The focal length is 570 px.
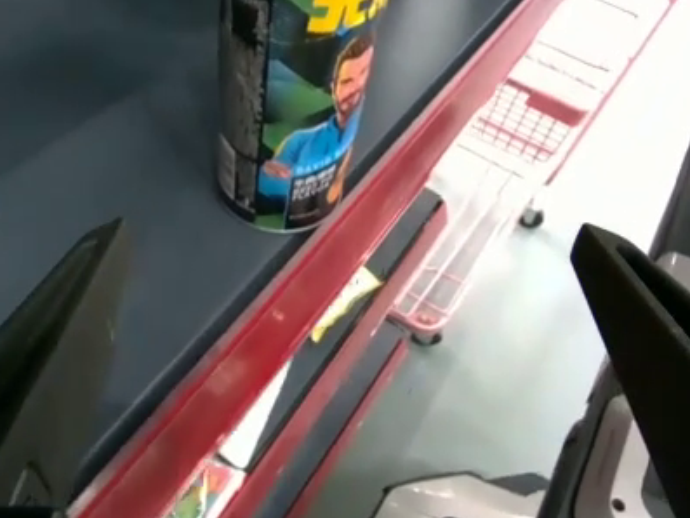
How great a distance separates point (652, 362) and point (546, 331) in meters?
1.40

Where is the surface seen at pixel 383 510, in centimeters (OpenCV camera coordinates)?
(5.8, 39.6, 89.8)

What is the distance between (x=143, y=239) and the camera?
26.8cm

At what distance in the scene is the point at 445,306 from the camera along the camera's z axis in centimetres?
125.7

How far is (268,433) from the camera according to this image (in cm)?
62.5

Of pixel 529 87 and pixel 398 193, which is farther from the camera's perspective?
pixel 529 87

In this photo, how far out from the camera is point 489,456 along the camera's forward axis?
47.82 inches

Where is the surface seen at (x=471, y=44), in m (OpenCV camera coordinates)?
(0.089, -0.153, 0.413)

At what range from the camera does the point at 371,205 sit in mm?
326

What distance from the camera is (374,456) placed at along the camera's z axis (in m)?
1.16

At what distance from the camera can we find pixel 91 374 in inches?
3.87

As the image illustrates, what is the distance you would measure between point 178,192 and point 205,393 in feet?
0.35

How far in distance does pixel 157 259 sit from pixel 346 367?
0.49 metres

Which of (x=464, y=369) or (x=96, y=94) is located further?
(x=464, y=369)

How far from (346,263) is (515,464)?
1.06 metres

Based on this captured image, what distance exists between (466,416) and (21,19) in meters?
1.13

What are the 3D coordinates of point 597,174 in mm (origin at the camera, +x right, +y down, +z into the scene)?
(763, -257, 1790)

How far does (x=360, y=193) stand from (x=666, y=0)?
0.90 m

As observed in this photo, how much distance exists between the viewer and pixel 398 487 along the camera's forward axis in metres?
0.93

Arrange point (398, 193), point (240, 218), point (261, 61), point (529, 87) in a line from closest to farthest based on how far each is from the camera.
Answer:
point (261, 61), point (240, 218), point (398, 193), point (529, 87)

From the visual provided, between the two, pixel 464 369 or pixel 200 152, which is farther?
pixel 464 369

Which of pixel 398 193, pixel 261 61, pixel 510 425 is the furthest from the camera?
pixel 510 425

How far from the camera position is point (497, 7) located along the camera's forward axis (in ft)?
1.45
